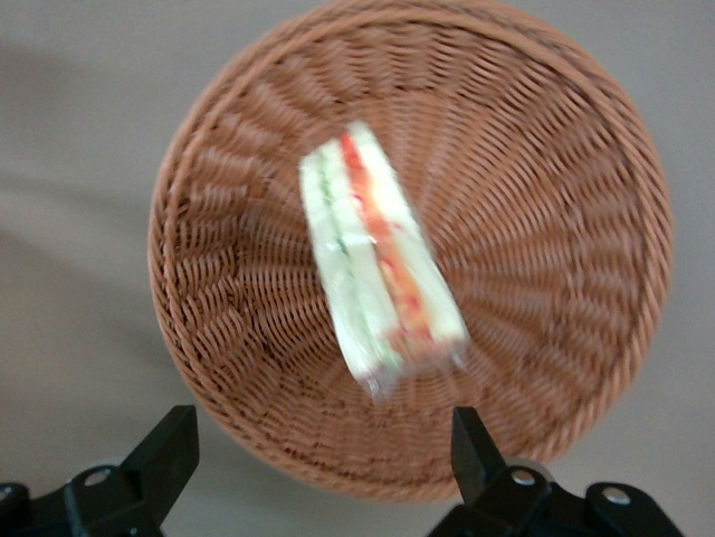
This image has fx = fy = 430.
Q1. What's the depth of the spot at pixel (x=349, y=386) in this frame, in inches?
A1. 12.2 in

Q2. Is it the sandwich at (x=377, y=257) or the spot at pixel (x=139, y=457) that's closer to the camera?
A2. The spot at pixel (x=139, y=457)

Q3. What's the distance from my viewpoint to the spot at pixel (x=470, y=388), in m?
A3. 0.303 m

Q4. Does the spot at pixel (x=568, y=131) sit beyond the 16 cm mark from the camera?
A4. Yes

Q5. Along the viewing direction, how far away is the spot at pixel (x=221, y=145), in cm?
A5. 24.1 cm

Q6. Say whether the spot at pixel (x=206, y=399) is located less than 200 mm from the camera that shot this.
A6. No

